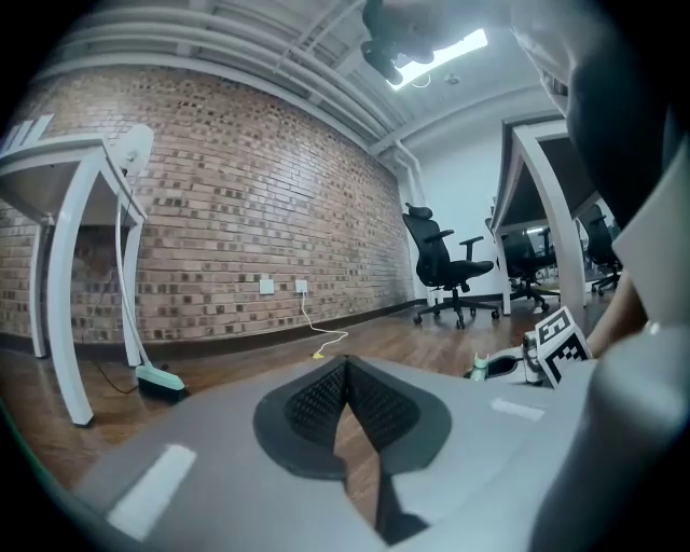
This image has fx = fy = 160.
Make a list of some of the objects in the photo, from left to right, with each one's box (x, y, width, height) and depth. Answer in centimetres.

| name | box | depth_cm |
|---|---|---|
| white wall outlet | [260, 279, 15, 15] | 98.3 |
| white wall outlet | [295, 280, 12, 13] | 115.4 |
| black office chair | [403, 203, 96, 126] | 117.4 |

